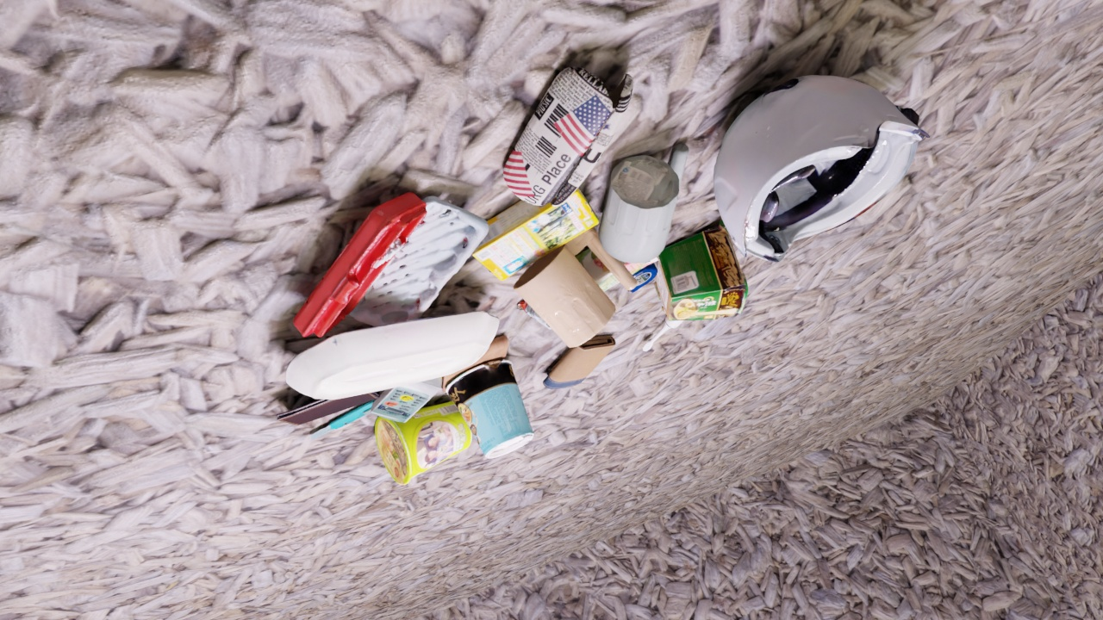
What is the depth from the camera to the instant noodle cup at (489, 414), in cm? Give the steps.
Edge pixels: (474, 366), (513, 451)
Physical span across the view: about 14.0 cm
Span in the image = sqrt((513 - 474)^2 + (451 - 366)^2) = 94 px
Focal length: about 790 px
Depth = focal length * physical span / span in the image = 790 * 14.0 / 94 = 117.7 cm
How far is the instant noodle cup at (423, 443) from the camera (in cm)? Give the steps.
Edge pixels: (381, 458), (460, 412)
Physical span across the view: about 14.2 cm
Span in the image = sqrt((460 - 381)^2 + (458 - 412)^2) = 91 px
Depth = focal length * physical span / span in the image = 790 * 14.2 / 91 = 123.3 cm
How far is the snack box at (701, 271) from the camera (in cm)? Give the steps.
Edge pixels: (712, 223), (712, 319)
Physical span across the view: about 13.7 cm
Span in the image = 319 - 223 = 96 px
Depth = focal length * physical span / span in the image = 790 * 13.7 / 96 = 112.7 cm
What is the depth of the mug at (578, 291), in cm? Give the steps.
Edge pixels: (549, 327), (623, 263)
Physical span across the view: about 12.1 cm
Span in the image = sqrt((623 - 549)^2 + (327 - 263)^2) = 98 px
Depth = focal length * physical span / span in the image = 790 * 12.1 / 98 = 97.5 cm
